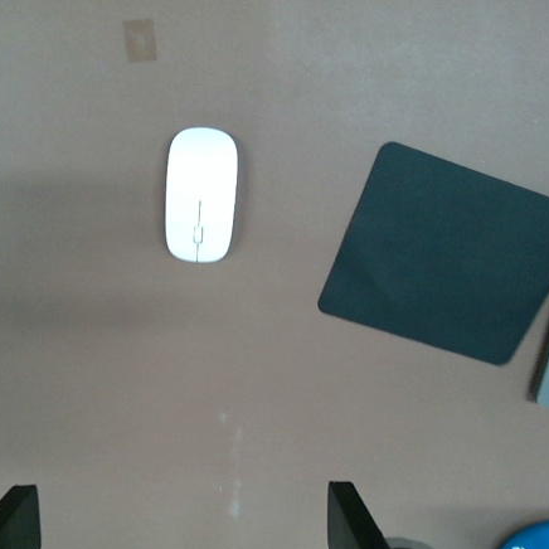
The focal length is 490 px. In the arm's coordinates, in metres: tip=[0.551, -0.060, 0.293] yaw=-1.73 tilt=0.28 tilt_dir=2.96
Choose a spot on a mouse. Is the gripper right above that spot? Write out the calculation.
Mouse: pixel (202, 212)
Spot straight below the gripper: (205, 259)
Error right in the picture ≈ -0.002 m
Error up in the picture ≈ 0.043 m
Picture right, in the arm's axes = (cos(yaw), sin(yaw)) = (cos(-1.73), sin(-1.73)) = (-0.159, -0.987)
Picture up, in the arm's axes = (-sin(yaw), cos(yaw)) = (0.987, -0.159)
Move = error right × picture right + error up × picture up = -0.002 × (-0.159, -0.987) + 0.043 × (0.987, -0.159) = (0.043, -0.005) m
Goal = tip + move = (0.551, -0.060) + (0.043, -0.005) = (0.594, -0.065) m
Length of the move = √(0.043² + (-0.005)²) = 0.043 m
Lined up (within 0.02 m)? 0.043 ≥ 0.02, so no
